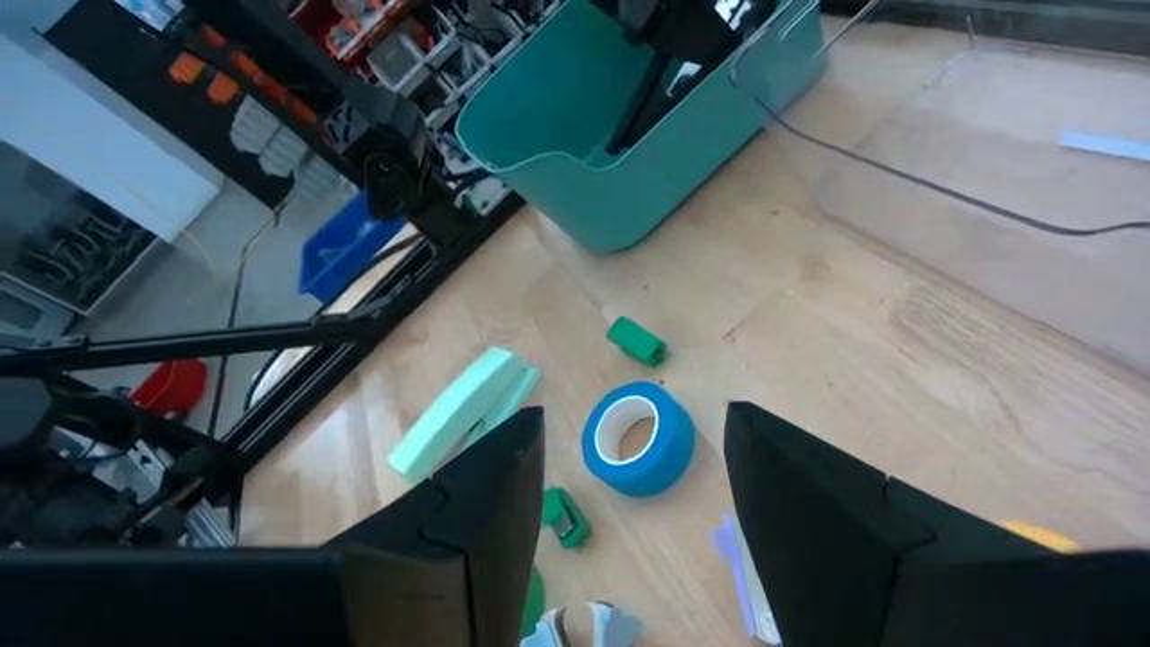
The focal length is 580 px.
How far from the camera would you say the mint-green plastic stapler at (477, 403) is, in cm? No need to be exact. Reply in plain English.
The z-distance from the camera to the mint-green plastic stapler at (477, 403) is 41 centimeters.
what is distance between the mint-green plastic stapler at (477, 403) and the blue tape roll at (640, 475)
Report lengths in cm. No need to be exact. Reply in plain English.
The straight-line distance between the mint-green plastic stapler at (477, 403) and the blue tape roll at (640, 475) is 15 centimeters.
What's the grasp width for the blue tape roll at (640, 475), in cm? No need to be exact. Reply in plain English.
The true width of the blue tape roll at (640, 475) is 6 centimeters.
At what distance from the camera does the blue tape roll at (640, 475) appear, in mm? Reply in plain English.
Along the camera's viewing axis, the blue tape roll at (640, 475) is 314 millimeters out.
